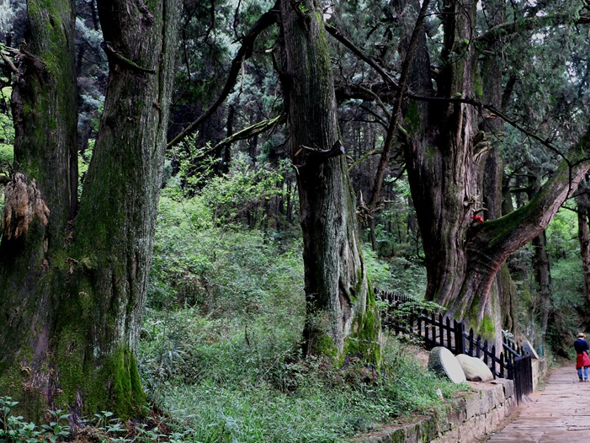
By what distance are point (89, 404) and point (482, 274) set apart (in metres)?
9.88

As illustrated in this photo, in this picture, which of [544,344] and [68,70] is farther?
[544,344]

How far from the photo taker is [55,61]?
4.76 meters

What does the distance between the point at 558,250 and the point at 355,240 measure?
31191mm

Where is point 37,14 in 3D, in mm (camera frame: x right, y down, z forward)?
(-2051, -1644, 4786)

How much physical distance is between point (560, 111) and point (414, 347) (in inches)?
513

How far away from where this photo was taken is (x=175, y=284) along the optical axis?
40.9ft

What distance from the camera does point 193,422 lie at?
4.32 metres

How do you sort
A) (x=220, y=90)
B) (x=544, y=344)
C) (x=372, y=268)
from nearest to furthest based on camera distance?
(x=220, y=90) < (x=372, y=268) < (x=544, y=344)

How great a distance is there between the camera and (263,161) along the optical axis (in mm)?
14899

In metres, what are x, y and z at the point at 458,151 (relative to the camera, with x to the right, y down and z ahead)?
(3.39, -1.46, 12.68)

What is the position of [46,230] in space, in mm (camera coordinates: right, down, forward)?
(-1877, 67, 4516)

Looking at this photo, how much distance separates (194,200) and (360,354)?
8907 millimetres

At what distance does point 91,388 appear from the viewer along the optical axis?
4269 millimetres

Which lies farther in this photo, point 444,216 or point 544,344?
point 544,344

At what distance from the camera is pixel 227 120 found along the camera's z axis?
22.4 metres

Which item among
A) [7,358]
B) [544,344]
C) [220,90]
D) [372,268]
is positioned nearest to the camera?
[7,358]

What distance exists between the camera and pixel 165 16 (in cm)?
518

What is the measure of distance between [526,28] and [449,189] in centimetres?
339

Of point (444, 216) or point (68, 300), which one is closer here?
point (68, 300)

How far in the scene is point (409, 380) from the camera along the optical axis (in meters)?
7.10

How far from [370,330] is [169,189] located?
30.5 ft

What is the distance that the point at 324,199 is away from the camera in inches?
288
